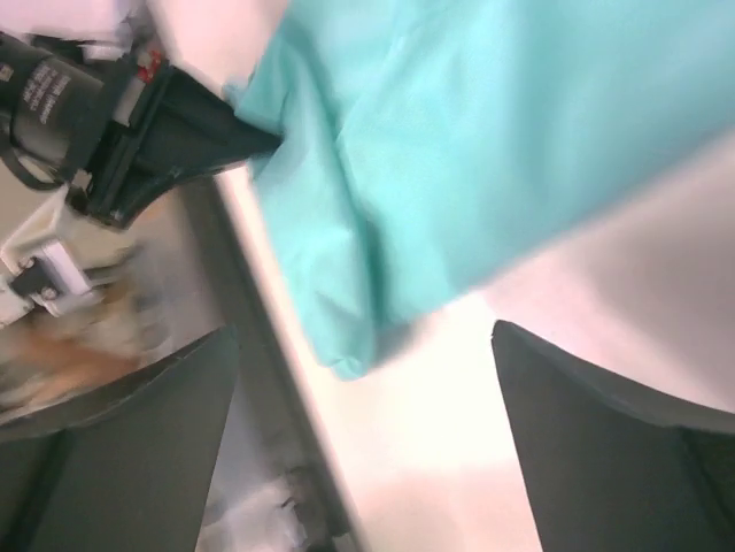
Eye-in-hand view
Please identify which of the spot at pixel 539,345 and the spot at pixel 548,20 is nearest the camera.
the spot at pixel 539,345
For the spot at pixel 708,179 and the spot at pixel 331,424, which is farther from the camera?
the spot at pixel 331,424
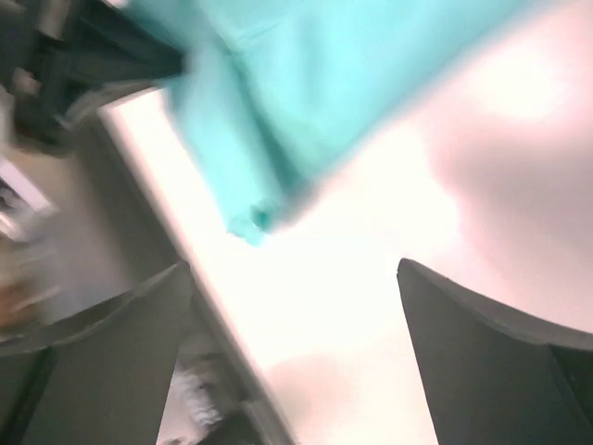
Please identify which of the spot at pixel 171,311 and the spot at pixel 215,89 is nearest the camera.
the spot at pixel 171,311
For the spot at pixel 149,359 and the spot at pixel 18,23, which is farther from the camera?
the spot at pixel 18,23
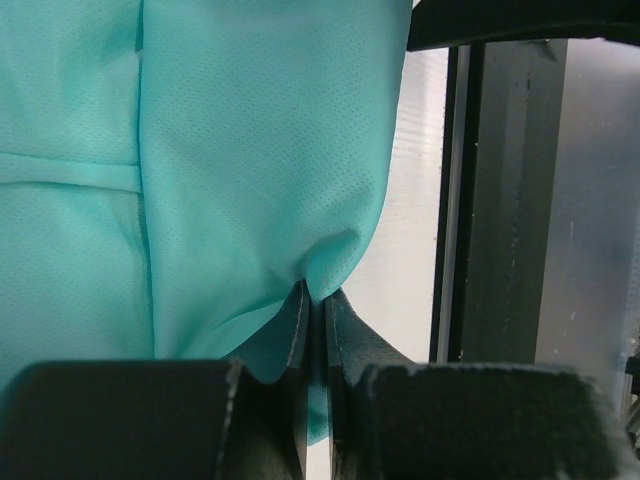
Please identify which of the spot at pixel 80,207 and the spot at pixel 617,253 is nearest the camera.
the spot at pixel 80,207
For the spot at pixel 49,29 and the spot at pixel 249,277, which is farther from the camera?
the spot at pixel 249,277
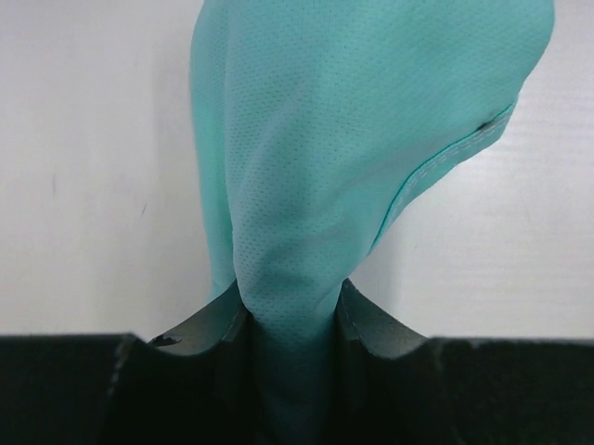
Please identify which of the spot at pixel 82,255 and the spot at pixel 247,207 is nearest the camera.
the spot at pixel 247,207
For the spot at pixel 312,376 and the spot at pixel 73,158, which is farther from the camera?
the spot at pixel 73,158
